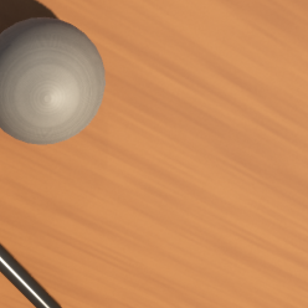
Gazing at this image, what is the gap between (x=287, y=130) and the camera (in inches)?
12.28

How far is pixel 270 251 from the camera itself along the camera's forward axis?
0.34 metres

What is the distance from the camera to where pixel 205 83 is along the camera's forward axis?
289 millimetres

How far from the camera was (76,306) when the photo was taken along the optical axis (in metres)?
0.32
